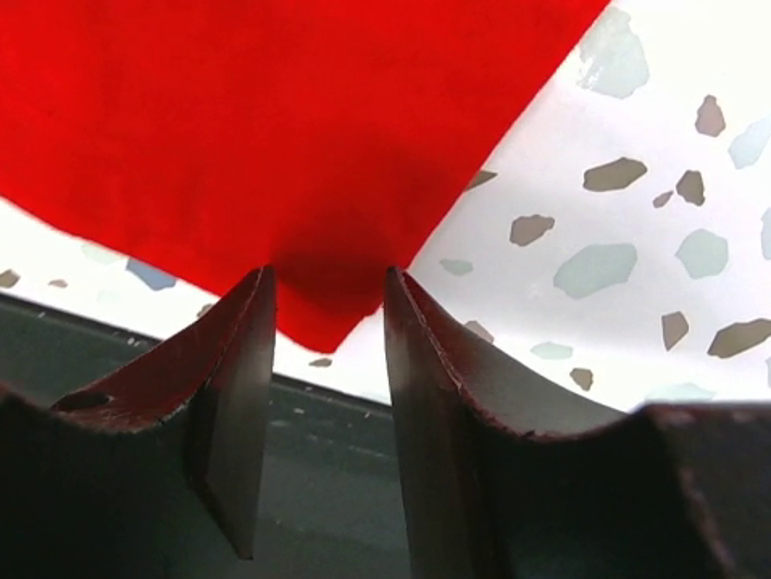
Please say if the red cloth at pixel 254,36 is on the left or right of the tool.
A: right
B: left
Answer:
B
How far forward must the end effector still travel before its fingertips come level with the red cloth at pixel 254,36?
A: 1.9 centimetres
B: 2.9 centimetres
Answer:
B
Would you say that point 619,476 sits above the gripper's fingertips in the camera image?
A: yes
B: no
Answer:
B
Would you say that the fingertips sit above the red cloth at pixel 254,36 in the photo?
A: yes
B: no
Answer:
B
